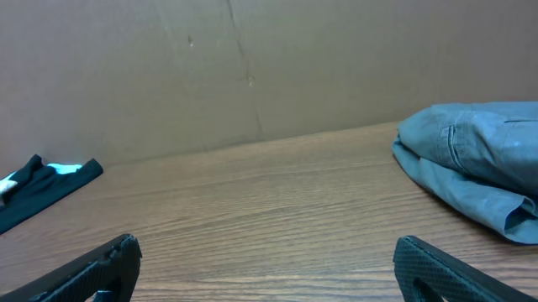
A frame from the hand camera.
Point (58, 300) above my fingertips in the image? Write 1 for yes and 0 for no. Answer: 0
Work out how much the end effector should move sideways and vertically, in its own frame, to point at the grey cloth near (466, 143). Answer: 233 millimetres right, then 54 millimetres down
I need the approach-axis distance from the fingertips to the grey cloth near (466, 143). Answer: About 222 millimetres
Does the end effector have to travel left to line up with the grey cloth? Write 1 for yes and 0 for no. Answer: 0
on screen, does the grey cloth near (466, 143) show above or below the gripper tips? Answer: Above
